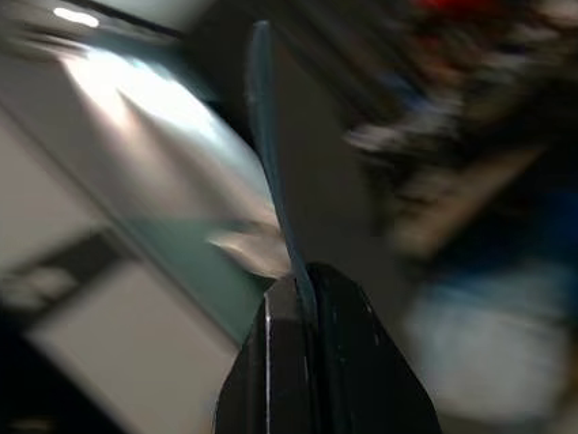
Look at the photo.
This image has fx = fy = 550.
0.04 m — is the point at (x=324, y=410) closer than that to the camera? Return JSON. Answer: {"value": false}
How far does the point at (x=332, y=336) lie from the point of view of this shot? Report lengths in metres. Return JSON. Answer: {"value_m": 0.079}
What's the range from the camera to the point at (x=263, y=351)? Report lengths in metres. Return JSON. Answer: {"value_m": 0.079}
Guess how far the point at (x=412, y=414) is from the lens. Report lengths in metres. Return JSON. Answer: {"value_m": 0.071}
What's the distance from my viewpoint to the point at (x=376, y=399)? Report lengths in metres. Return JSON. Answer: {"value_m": 0.069}
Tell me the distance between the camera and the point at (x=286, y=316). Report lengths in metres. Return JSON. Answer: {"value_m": 0.086}
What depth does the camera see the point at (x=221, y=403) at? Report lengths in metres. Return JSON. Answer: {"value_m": 0.078}
